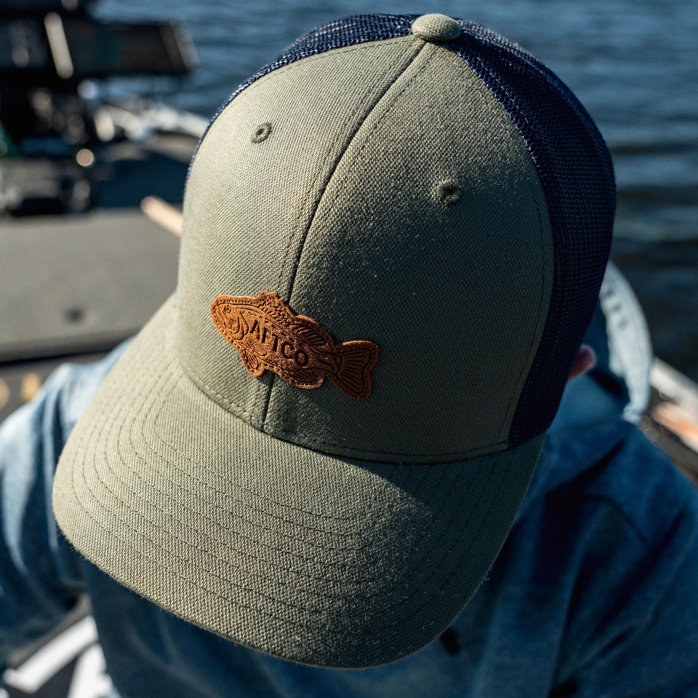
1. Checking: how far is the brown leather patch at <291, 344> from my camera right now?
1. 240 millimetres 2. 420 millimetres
2
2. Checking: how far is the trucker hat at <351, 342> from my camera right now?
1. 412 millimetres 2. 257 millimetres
1
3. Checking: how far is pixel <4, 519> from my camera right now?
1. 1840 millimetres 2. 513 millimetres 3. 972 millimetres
2
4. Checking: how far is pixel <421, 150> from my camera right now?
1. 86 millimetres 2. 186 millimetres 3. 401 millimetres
3
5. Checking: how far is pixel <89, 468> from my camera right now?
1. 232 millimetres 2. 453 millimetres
2
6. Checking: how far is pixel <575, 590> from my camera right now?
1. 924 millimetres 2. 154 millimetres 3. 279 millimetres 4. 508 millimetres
4
